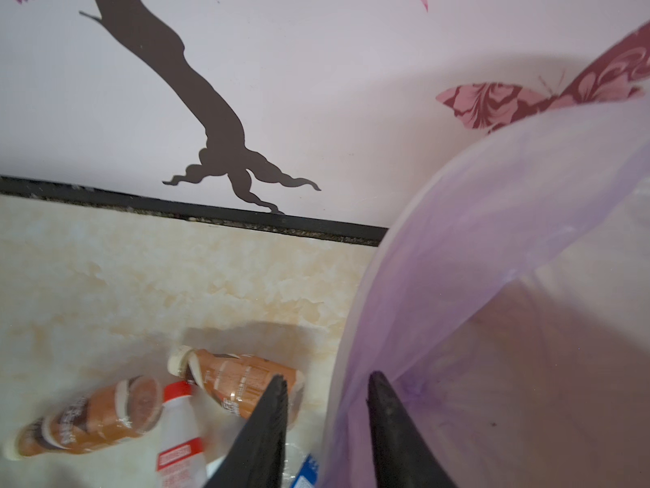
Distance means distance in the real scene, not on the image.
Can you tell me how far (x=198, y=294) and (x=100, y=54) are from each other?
0.28 metres

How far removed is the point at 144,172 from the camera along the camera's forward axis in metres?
0.42

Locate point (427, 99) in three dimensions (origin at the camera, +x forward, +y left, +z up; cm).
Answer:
(25.4, -9.8, 12.9)

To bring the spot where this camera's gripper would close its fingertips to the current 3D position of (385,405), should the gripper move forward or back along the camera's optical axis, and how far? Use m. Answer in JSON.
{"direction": "back", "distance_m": 0.019}

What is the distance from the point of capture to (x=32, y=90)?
30.7 cm

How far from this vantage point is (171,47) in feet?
0.80

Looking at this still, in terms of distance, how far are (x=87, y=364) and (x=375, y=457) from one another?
443 millimetres

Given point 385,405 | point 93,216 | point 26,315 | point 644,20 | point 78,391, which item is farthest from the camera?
point 93,216

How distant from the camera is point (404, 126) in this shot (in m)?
0.29

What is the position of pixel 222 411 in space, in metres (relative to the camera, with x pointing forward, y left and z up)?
(0.343, 0.124, -0.190)

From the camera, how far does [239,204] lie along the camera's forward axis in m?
0.45

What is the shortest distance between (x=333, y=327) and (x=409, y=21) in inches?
12.52

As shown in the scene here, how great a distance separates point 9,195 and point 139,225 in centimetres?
25.2

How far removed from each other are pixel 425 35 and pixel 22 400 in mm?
590

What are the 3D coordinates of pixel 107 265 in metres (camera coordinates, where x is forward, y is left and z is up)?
(0.416, 0.329, -0.030)

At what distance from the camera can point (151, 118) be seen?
12.81 inches

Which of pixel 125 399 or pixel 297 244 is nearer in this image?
pixel 125 399

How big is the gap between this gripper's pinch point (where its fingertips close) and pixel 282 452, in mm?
21

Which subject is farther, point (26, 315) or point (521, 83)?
point (26, 315)

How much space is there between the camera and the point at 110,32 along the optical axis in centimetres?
23.6

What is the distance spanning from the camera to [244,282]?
15.72 inches

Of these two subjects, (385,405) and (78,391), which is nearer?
(385,405)

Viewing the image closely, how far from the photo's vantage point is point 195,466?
11.58 inches

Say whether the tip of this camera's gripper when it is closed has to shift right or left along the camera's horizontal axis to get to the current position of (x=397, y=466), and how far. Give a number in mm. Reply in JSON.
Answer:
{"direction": "right", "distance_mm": 17}

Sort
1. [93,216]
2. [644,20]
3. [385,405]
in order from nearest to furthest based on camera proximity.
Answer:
[385,405] < [644,20] < [93,216]

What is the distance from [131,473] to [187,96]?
40.4 centimetres

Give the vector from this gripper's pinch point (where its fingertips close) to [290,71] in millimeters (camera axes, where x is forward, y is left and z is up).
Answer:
(151, 31, 196)
